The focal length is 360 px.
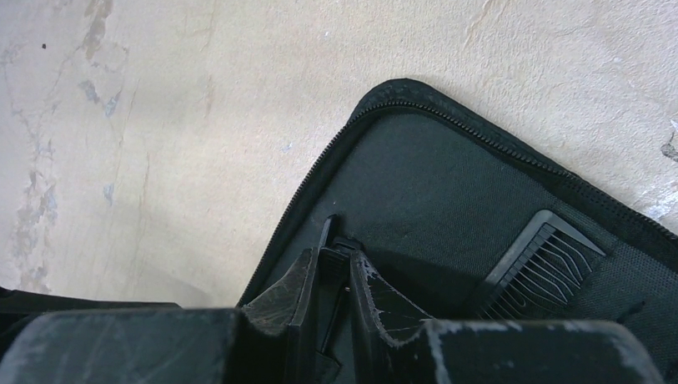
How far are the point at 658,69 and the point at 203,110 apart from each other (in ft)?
0.722

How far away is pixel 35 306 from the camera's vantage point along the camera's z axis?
0.566 ft

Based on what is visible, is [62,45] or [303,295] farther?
[62,45]

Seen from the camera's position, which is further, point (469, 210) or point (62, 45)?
point (62, 45)

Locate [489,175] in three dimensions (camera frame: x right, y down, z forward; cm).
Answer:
(5.5, -0.6, 13.2)

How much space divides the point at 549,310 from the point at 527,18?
10.4 centimetres

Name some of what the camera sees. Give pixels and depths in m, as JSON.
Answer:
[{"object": "comb", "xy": [538, 261], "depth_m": 0.122}, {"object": "clip", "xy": [334, 243], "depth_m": 0.165}]

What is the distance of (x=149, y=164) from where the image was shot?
0.260 m

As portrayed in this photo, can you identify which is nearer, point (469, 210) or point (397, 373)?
point (397, 373)

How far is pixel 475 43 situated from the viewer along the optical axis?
0.142 m

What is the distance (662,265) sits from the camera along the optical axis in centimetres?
10.5

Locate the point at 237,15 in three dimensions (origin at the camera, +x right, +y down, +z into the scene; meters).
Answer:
(-0.060, -0.104, 0.215)

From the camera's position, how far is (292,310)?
82 millimetres

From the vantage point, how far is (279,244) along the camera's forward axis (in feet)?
0.605

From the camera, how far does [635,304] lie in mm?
108

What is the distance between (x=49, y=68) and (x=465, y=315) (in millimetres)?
434

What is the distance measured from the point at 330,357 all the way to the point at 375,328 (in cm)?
10.9

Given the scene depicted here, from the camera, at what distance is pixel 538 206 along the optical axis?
0.123 meters
